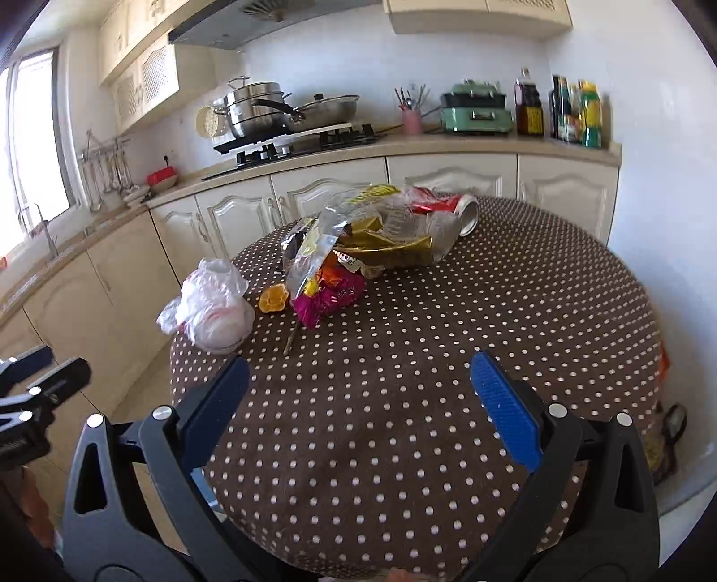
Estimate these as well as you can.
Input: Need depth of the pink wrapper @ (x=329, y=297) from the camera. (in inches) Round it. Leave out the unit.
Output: 10
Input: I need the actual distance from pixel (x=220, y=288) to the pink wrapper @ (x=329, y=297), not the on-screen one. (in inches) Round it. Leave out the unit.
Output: 4
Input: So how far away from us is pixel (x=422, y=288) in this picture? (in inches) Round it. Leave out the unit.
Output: 11
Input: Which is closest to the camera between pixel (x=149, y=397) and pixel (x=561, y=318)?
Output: pixel (x=561, y=318)
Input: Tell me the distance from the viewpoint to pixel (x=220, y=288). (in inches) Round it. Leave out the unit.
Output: 10
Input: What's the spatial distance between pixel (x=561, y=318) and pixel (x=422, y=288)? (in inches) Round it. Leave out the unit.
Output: 5
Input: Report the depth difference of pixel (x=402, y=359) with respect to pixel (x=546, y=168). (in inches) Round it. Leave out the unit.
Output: -18
